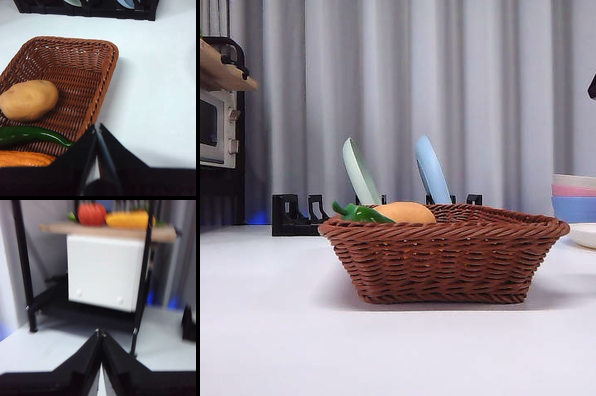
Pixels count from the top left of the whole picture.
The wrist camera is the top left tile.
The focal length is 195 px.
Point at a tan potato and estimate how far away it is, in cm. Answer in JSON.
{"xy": [28, 99], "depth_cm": 29.7}
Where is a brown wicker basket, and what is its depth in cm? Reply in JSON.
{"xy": [85, 70], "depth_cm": 39.6}
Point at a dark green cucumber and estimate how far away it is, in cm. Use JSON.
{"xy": [6, 137], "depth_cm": 28.2}
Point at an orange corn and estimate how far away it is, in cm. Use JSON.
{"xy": [12, 160], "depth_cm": 25.0}
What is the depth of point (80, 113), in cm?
33.5
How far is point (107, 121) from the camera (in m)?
0.334
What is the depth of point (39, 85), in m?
0.313
